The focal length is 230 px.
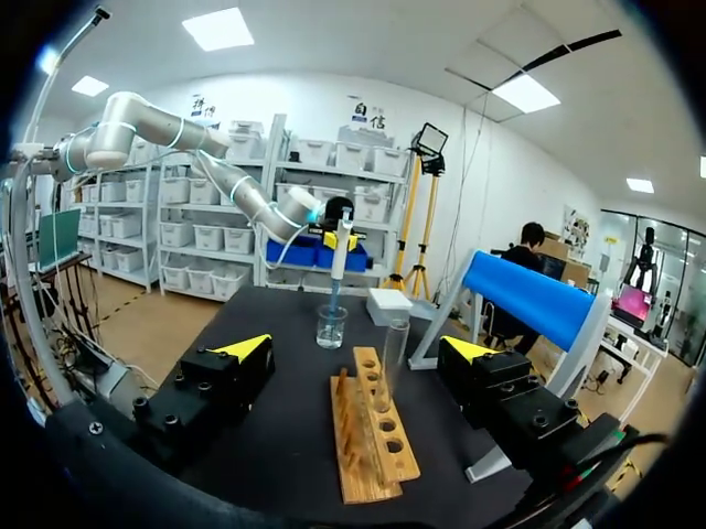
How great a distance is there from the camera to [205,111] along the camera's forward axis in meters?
1.887

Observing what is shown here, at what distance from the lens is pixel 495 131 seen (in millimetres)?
2393

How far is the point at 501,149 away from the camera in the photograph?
8.063 feet

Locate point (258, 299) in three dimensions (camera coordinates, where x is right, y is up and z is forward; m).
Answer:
(-0.306, -0.125, 0.667)

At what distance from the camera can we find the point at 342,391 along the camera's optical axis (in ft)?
1.041

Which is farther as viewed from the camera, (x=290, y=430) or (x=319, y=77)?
(x=319, y=77)

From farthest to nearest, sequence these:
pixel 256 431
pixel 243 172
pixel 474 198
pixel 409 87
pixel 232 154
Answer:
pixel 474 198 > pixel 409 87 > pixel 232 154 > pixel 243 172 > pixel 256 431

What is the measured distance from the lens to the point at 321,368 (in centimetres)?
41.6

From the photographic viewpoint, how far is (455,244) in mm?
2661

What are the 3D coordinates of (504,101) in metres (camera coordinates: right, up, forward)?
(1.671, 1.786, 1.799)

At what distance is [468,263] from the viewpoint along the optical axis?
15.89 inches

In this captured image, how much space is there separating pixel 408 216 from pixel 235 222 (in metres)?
1.763

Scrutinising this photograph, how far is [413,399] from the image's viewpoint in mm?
354

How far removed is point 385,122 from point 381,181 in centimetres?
79.9

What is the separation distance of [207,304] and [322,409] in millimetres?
2129

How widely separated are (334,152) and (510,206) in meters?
2.410

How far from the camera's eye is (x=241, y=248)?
74.80 inches

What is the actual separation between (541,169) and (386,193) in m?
2.888

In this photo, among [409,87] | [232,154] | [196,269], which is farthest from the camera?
[409,87]

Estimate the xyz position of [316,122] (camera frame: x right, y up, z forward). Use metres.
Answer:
(-0.441, 1.435, 2.134)

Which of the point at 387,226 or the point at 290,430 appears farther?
the point at 387,226

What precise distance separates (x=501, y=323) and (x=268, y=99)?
121.64 inches
